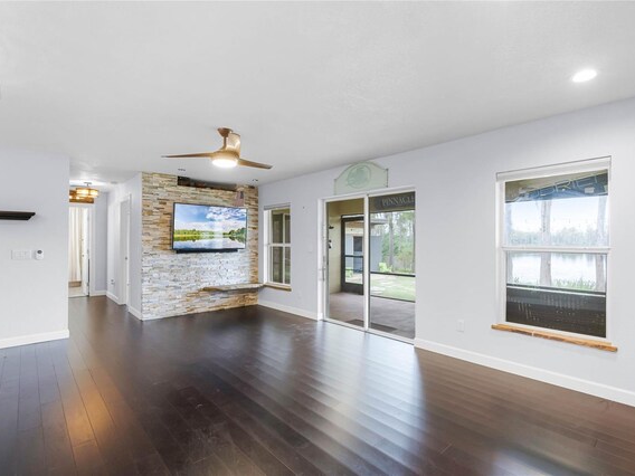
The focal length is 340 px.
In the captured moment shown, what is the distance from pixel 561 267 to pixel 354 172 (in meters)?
3.06

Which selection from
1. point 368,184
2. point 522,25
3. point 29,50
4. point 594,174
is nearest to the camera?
point 522,25

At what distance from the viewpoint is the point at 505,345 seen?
358 cm

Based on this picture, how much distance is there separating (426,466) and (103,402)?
2666 millimetres

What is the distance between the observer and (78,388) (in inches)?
129

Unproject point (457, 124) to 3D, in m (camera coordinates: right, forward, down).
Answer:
(1.49, 3.51, -1.20)

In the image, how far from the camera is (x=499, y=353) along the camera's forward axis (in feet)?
11.9

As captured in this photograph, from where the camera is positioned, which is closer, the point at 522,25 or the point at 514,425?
the point at 522,25

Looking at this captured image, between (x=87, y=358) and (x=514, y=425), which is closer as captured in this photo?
(x=514, y=425)

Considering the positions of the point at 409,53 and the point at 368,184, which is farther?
the point at 368,184

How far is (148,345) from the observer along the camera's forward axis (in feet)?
14.9

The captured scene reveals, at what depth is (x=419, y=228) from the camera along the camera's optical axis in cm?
443

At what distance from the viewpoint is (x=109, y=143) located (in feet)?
14.2

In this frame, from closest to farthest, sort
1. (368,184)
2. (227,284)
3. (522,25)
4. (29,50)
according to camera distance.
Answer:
(522,25) → (29,50) → (368,184) → (227,284)

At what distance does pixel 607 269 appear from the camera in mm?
3002

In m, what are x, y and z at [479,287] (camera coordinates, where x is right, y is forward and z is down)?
(1.86, 3.81, 0.57)

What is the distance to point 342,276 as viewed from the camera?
7.63m

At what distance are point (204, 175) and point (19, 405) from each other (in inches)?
171

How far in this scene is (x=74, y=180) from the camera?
6.88 metres

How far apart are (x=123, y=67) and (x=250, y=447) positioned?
2.79m

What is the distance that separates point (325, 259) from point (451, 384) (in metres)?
3.25

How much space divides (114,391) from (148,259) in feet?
10.7

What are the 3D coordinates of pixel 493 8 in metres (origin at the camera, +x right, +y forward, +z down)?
(0.94, 1.77, -1.23)
